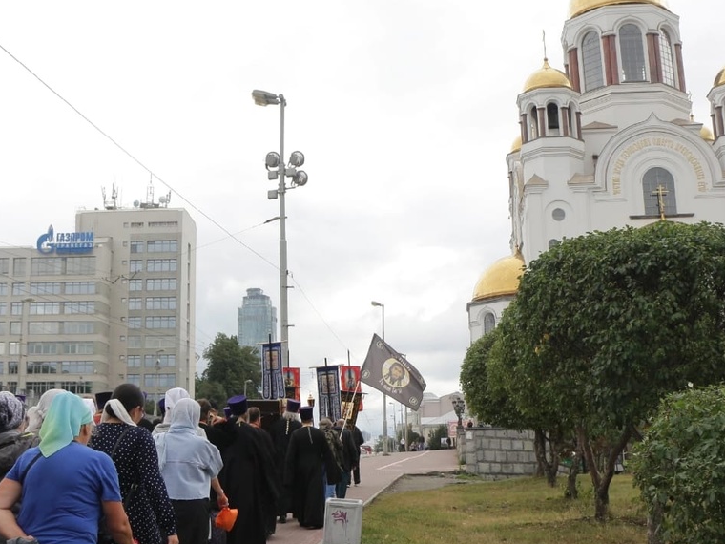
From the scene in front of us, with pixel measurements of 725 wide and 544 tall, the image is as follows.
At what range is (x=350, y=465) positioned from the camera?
19.0 meters

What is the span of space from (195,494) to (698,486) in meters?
3.95

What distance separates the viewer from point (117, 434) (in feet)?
19.1

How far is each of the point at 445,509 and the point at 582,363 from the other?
250 inches

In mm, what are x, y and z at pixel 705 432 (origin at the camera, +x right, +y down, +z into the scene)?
(2831, 1323, 7896)

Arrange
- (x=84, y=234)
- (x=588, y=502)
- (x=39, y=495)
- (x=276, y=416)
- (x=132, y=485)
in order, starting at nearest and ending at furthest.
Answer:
(x=39, y=495) → (x=132, y=485) → (x=276, y=416) → (x=588, y=502) → (x=84, y=234)

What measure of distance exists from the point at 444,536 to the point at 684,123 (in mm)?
35099

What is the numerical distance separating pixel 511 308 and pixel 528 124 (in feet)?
94.1

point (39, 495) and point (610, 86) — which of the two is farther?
point (610, 86)

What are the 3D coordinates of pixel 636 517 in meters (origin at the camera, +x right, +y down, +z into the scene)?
(4.62, 4.13, 16.16)

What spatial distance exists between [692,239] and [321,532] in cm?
690

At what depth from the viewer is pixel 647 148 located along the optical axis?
142 feet

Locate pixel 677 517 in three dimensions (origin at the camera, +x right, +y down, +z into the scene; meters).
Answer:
(2.58, 2.01, 7.87)

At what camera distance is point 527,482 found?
91.1ft

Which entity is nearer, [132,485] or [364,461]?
[132,485]

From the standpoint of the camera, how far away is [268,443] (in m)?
11.4

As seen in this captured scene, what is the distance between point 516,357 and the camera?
17.6 meters

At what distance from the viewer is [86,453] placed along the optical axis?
16.1 ft

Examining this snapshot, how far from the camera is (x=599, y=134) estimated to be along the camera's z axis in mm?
45285

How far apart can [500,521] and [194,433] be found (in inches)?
417

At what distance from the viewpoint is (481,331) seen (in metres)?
48.9

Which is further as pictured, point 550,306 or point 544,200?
point 544,200

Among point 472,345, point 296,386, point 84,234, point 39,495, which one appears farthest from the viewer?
point 84,234
